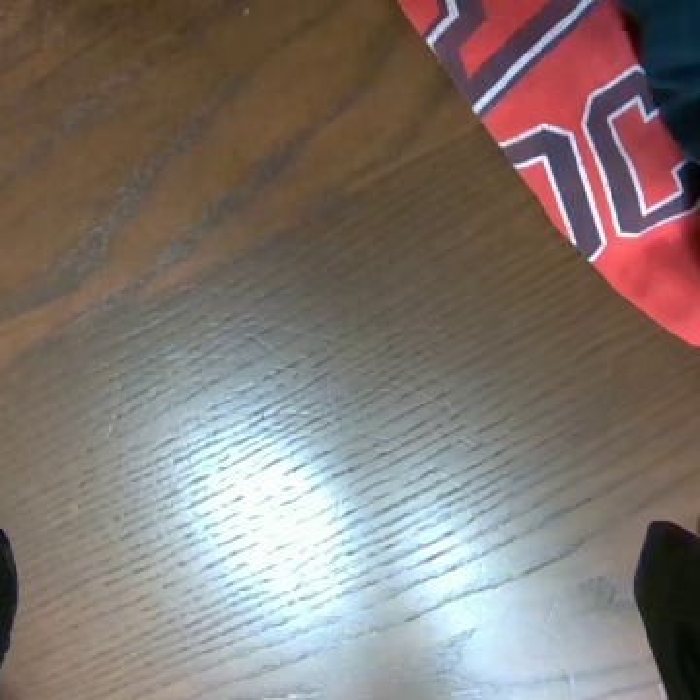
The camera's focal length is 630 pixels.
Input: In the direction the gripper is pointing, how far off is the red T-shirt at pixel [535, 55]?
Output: To be level with the red T-shirt at pixel [535, 55], the gripper must still advance 12.5 cm.
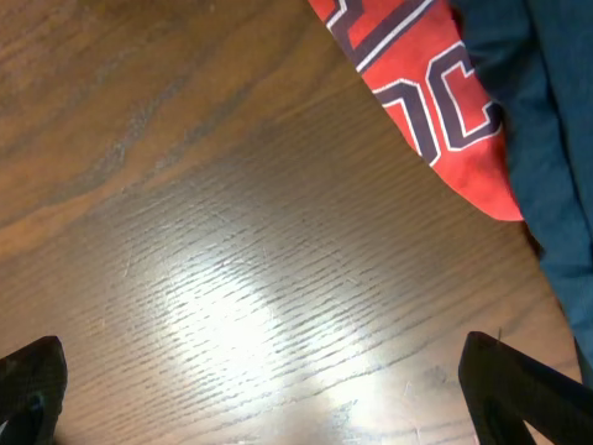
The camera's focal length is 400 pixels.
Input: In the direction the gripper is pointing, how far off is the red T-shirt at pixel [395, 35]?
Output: To be level with the red T-shirt at pixel [395, 35], the gripper must still advance 12.5 cm.
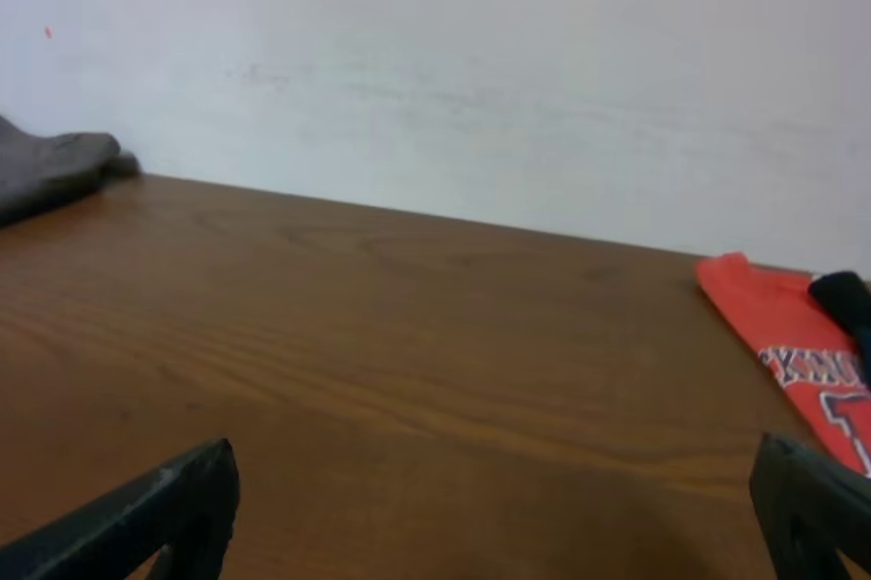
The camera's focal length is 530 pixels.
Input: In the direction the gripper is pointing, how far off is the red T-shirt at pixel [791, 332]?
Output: To be level with the red T-shirt at pixel [791, 332], the gripper must still advance 33.0 cm.
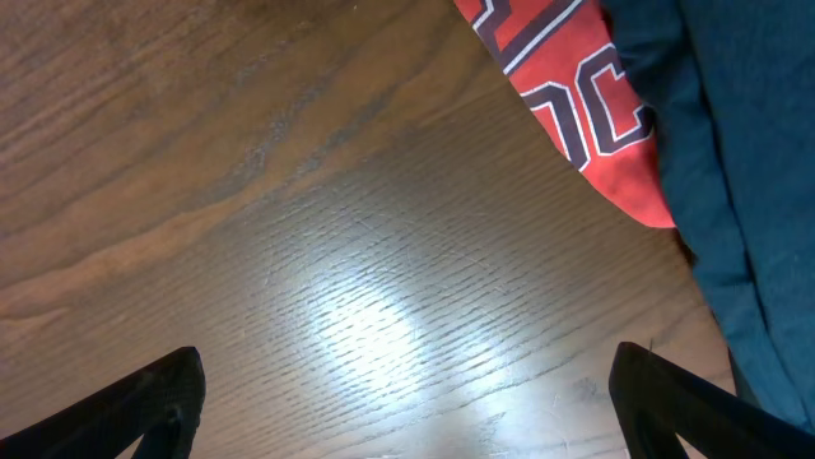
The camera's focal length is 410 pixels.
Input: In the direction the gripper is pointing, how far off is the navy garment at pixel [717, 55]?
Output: To be level with the navy garment at pixel [717, 55], the gripper must still advance 9.8 cm.
